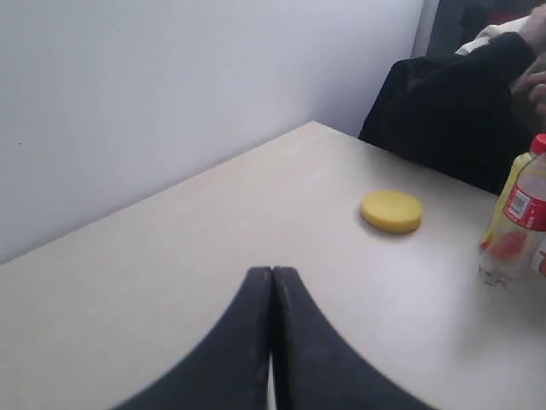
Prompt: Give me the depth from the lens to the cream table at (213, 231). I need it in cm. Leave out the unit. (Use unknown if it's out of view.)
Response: 67.2

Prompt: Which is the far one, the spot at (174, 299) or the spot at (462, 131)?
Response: spot at (462, 131)

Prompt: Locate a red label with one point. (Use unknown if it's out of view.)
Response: (522, 224)

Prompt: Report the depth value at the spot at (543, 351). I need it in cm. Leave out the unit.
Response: 51.0

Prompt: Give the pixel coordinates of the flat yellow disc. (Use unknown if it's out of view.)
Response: (392, 212)

